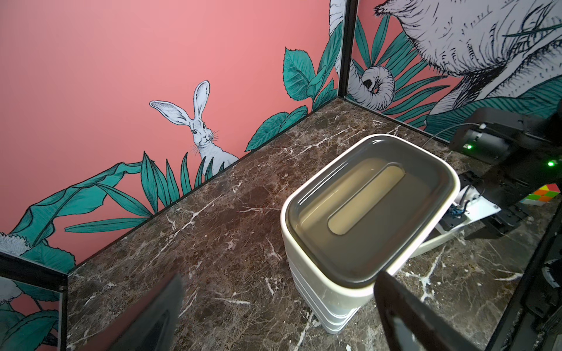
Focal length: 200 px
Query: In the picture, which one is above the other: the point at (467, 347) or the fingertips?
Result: the fingertips
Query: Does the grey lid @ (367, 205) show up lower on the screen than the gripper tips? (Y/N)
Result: N
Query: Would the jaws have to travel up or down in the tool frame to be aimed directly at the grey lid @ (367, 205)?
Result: down
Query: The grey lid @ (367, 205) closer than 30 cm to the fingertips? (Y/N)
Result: Y
